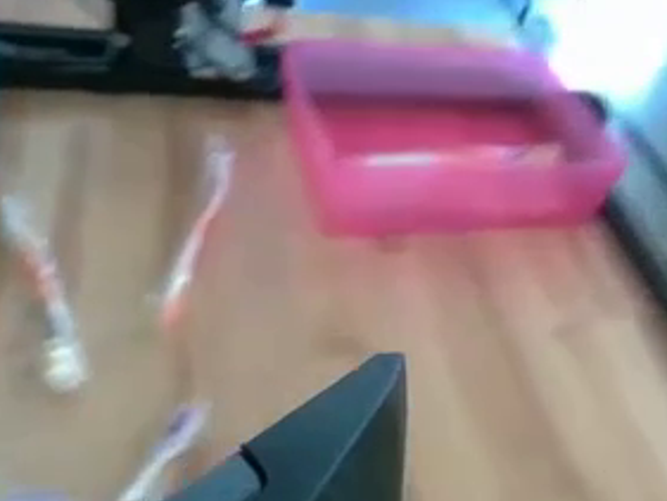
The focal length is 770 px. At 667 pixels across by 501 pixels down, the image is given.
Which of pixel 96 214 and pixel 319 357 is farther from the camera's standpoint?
pixel 96 214

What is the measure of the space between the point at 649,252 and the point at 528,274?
0.349ft

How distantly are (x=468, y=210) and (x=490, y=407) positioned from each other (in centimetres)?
17.6

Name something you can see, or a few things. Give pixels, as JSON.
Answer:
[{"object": "pink bin", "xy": [445, 160]}]

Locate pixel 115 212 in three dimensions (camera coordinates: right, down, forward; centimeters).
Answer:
(-14.6, -2.6, 57.3)

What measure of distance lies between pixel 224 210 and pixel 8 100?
0.204 metres

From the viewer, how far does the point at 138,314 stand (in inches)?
19.74

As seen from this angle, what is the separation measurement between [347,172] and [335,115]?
0.556ft

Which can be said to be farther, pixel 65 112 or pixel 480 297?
pixel 65 112

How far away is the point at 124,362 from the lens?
47.3cm

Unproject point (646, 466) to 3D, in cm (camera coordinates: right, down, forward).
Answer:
(19.3, 13.4, 45.1)

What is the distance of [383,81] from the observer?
0.701m

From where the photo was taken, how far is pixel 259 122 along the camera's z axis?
0.682m

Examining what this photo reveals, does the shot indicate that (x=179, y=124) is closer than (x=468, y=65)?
Yes

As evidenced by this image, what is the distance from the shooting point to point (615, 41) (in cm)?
304.0

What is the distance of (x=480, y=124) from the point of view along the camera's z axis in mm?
722

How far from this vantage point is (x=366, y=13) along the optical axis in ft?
9.208

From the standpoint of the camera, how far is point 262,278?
0.538 metres
